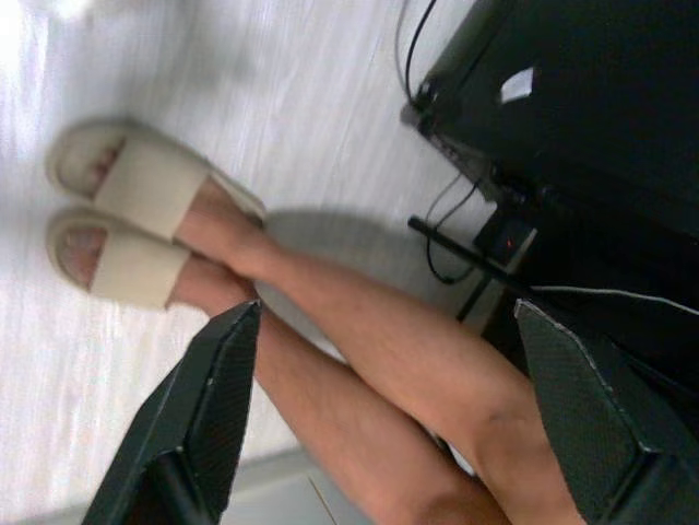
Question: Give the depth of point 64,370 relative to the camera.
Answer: 63.4 cm.

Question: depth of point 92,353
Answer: 64.7 cm.

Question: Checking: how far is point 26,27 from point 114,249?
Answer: 25.0 cm.

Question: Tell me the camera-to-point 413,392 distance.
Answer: 43.6 cm.

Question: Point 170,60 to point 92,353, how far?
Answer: 42.5 cm.

